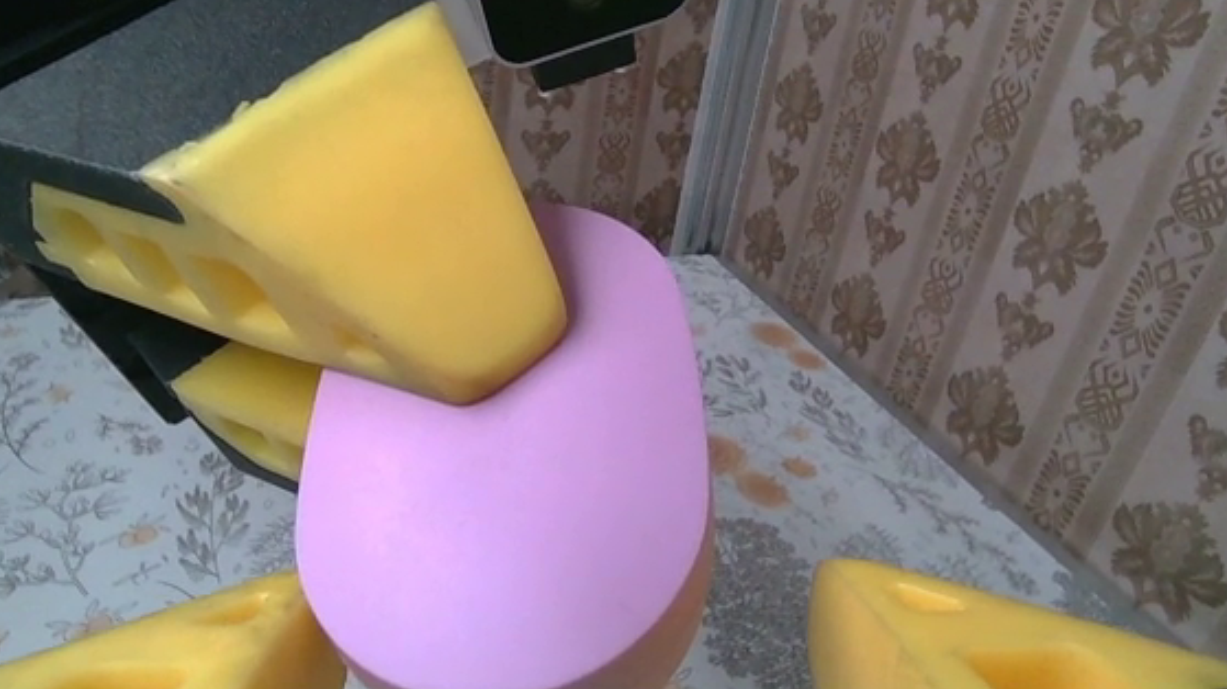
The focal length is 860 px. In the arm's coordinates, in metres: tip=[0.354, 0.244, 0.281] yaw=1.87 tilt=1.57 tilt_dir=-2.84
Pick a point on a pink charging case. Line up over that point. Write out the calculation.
Pink charging case: pixel (508, 501)
Spot straight below the gripper: (579, 604)
Gap right in the picture ≈ -0.010 m
Gap up in the picture ≈ -0.008 m (measured in the arm's xy plane; from this camera angle, the point appears above the landing spot)
Picture right, in the arm's axes = (cos(yaw), sin(yaw)) = (cos(1.87), sin(1.87)) = (-0.295, 0.956)
Picture up, in the arm's axes = (-sin(yaw), cos(yaw)) = (-0.956, -0.295)
Move = gap right × picture right + gap up × picture up = -0.010 × (-0.295, 0.956) + (-0.008) × (-0.956, -0.295) = (0.011, -0.007) m
Target = tip + move = (0.354, 0.244) + (0.011, -0.007) = (0.365, 0.237) m
Length of the move = √(0.011² + (-0.007)²) = 0.013 m
Lined up before moving (within 0.02 m)? 0.013 < 0.02, so yes
